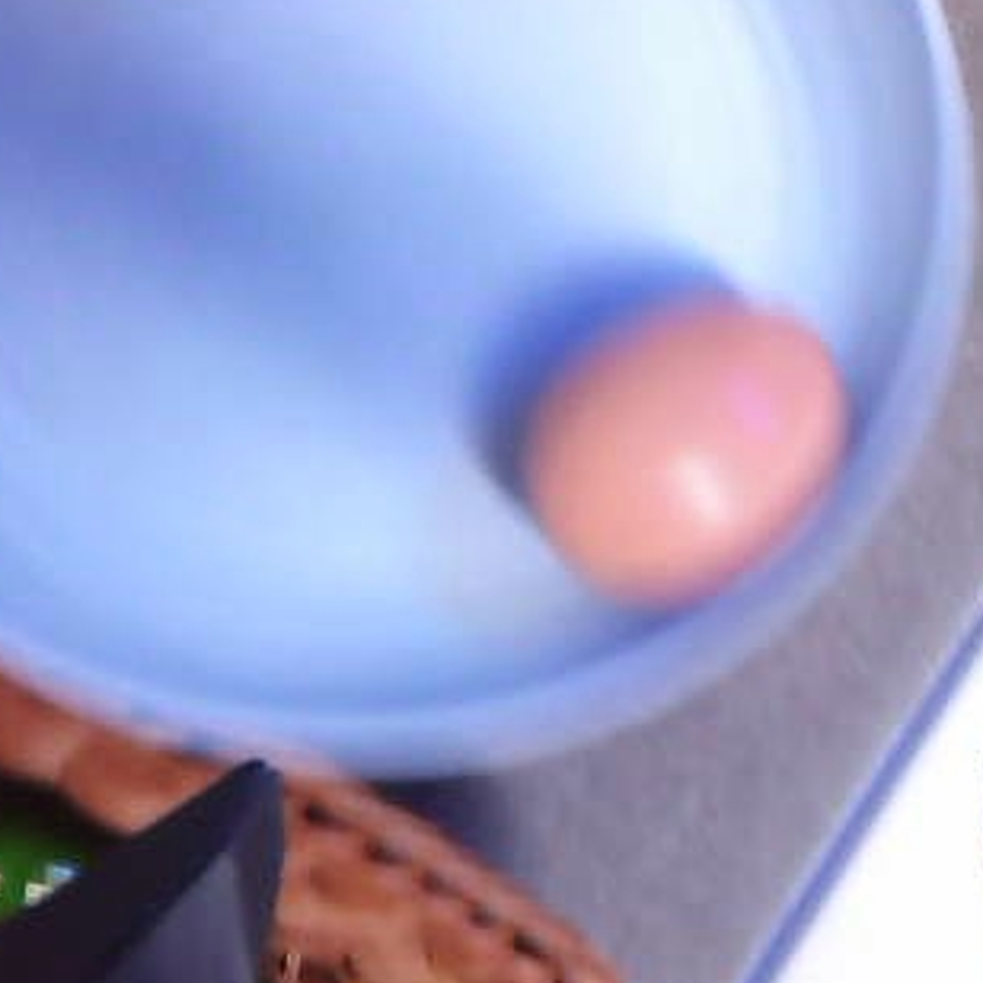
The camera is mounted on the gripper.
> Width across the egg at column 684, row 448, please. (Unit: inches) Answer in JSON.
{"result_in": 2.2}
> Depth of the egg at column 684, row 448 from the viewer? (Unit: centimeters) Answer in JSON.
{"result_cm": 22.2}
